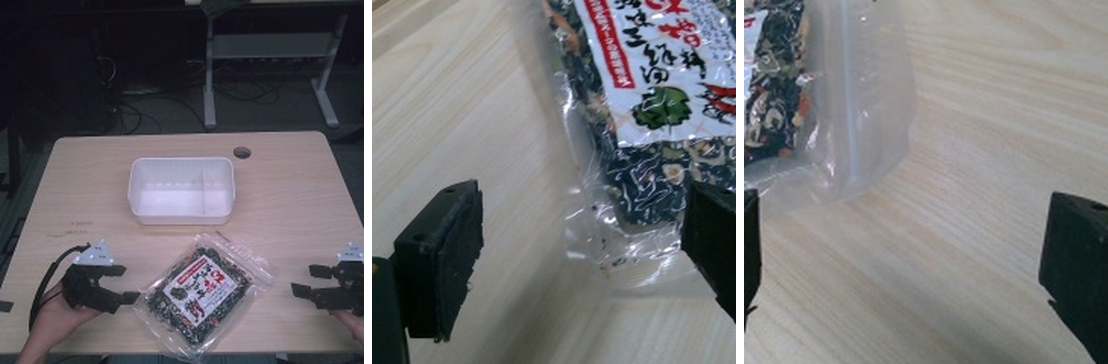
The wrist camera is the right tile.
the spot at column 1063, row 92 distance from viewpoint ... 18.7 cm
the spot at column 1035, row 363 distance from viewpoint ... 13.6 cm
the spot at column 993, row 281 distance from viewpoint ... 15.1 cm
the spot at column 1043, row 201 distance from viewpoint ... 16.4 cm
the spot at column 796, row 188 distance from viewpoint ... 18.2 cm
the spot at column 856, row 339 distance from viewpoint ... 14.8 cm
